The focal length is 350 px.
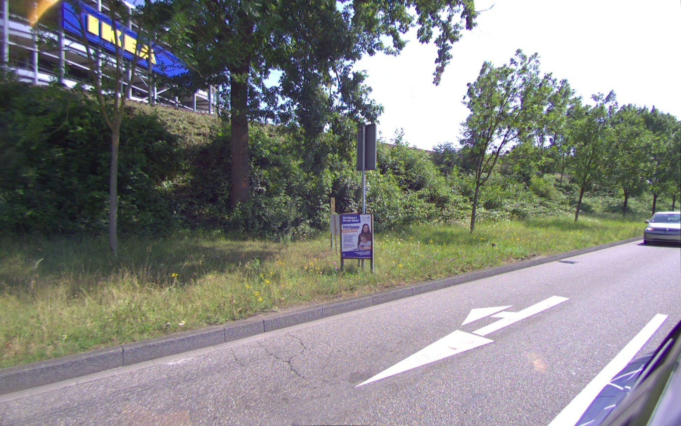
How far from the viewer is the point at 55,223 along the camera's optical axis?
816cm

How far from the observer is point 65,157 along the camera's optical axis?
32.6 feet

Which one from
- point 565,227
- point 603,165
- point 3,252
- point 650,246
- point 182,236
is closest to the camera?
point 3,252

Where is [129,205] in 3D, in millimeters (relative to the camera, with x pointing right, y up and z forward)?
(-5688, 106, 9721)

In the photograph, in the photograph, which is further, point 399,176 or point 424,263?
point 399,176

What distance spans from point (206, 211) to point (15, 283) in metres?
7.57

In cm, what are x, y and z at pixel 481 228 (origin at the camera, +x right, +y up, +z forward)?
(717, -92, 1739)

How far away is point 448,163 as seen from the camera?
25.7m

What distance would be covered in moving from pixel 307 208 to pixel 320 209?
525 millimetres

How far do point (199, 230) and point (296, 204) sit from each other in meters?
4.36

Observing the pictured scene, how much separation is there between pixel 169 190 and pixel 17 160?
4916mm

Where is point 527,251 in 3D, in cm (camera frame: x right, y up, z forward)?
(549, -118, 1008)

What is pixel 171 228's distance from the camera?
1005 cm

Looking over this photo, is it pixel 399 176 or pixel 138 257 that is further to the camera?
pixel 399 176

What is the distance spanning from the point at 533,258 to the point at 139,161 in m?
12.3

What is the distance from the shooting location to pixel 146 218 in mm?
9351

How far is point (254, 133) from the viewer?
1610 cm

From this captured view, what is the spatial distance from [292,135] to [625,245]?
49.2 feet

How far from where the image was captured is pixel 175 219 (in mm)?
11388

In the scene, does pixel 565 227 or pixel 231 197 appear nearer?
pixel 231 197

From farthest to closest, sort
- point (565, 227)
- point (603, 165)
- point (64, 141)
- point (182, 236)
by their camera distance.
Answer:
point (603, 165) → point (565, 227) → point (64, 141) → point (182, 236)

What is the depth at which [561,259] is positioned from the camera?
1052cm

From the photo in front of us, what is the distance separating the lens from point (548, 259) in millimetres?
10194
